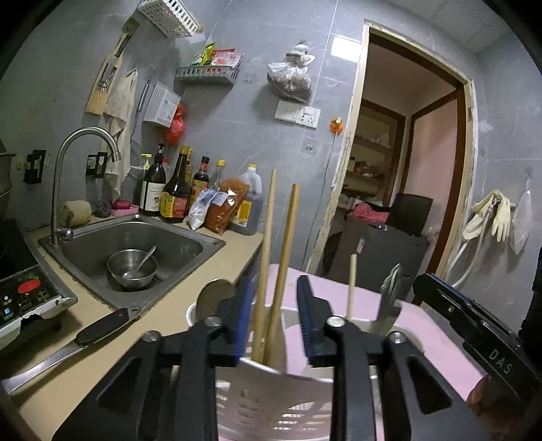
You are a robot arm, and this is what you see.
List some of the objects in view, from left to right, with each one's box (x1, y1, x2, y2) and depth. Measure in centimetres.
1. stainless steel sink: [39, 215, 225, 312], 59.6 cm
2. metal bowl: [107, 249, 158, 290], 52.2 cm
3. white plastic basket: [143, 81, 181, 128], 58.1 cm
4. dark sauce bottle: [160, 145, 190, 223], 63.0 cm
5. white plastic basket: [176, 65, 239, 85], 63.6 cm
6. dark sauce bottle: [189, 156, 209, 206], 75.8 cm
7. brown food bag: [204, 178, 250, 235], 68.6 cm
8. clear plastic jug: [228, 164, 263, 235], 73.3 cm

